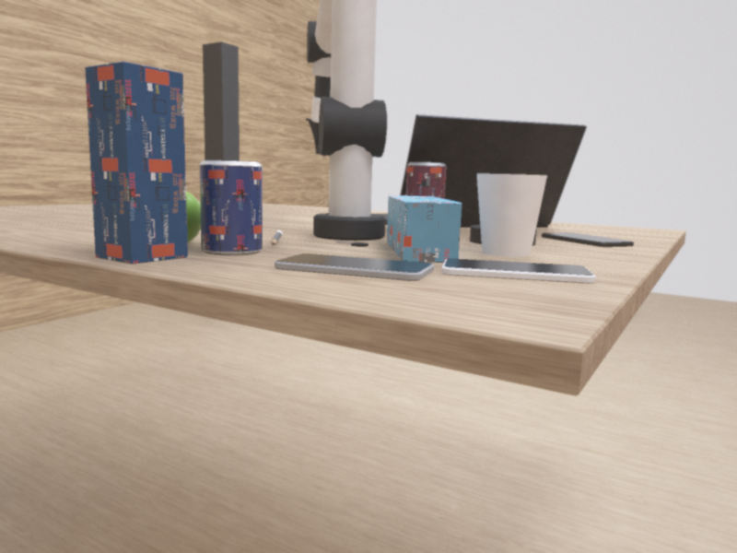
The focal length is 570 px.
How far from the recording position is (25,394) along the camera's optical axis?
2.201 meters

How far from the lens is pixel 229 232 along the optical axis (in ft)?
2.192

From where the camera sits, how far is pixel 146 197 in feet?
1.967

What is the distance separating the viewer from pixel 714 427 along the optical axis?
208.6 centimetres

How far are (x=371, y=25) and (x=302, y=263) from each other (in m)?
0.452

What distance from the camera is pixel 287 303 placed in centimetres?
45.3

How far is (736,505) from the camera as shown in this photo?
62.11 inches

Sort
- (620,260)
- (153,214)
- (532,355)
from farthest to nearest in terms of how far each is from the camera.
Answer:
1. (620,260)
2. (153,214)
3. (532,355)

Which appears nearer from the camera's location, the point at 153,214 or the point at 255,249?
the point at 153,214

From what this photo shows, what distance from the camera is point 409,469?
1.721 meters

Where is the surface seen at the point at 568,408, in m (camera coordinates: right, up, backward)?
(0.779, -0.514, -2.217)

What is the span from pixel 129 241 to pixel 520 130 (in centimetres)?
74.8

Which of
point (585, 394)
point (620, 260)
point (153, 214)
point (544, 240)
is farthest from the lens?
point (585, 394)

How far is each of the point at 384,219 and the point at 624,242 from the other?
1.231 feet

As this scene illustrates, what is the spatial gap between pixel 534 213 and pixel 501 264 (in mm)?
149

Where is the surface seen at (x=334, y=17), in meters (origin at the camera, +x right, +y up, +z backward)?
(-0.050, 0.384, -0.848)

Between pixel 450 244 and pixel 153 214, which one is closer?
pixel 153 214

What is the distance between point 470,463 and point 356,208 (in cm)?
116.9

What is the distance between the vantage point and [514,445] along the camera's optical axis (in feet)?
6.221

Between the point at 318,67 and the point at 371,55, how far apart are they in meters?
0.485

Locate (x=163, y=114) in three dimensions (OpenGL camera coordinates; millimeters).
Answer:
(-217, 171, -605)

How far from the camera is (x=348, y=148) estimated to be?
2.845 feet

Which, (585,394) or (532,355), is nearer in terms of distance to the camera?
(532,355)
